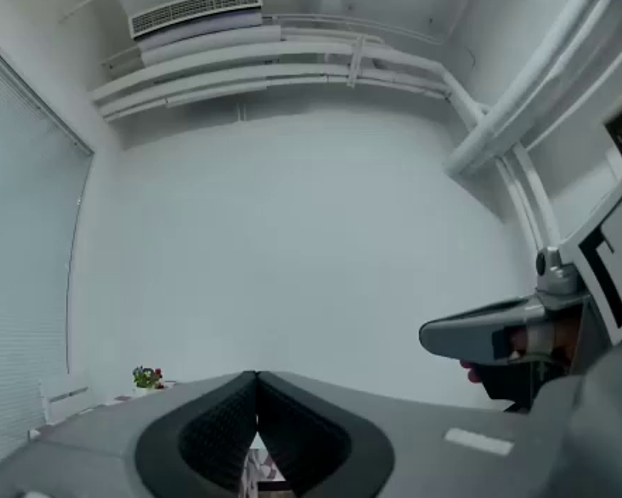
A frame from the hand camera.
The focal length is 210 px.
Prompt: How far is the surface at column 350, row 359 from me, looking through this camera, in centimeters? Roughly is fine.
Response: ~113 cm

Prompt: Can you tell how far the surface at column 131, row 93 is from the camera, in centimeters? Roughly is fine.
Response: ~107 cm

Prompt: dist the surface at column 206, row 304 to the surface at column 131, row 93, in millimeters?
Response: ~1705 mm

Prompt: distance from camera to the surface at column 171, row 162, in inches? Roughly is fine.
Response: ~53 in

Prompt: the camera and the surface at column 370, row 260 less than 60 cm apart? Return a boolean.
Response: false

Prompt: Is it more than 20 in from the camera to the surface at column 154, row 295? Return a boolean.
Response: true

